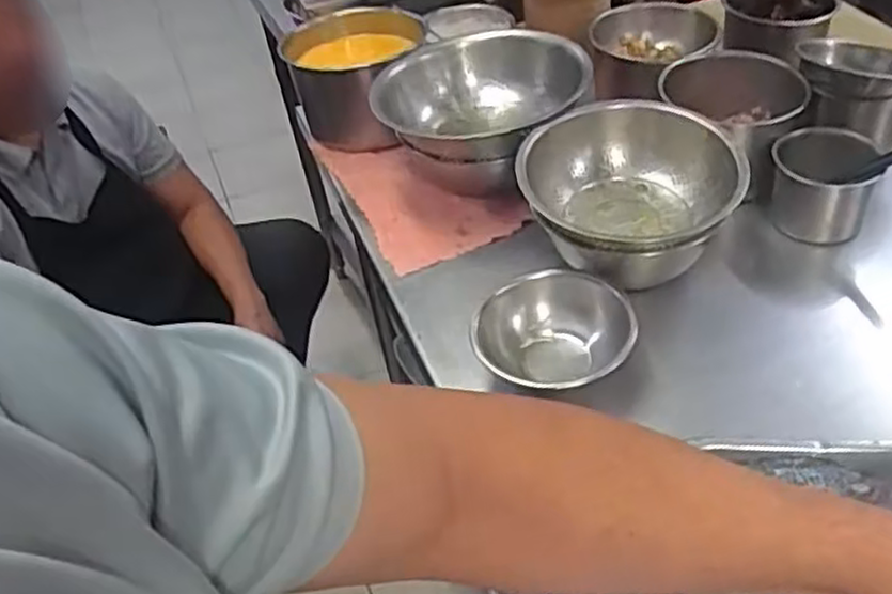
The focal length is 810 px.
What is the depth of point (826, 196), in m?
0.883
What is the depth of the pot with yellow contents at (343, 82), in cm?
110.1
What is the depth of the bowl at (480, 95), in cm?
98.0
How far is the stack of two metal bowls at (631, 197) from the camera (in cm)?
84.6
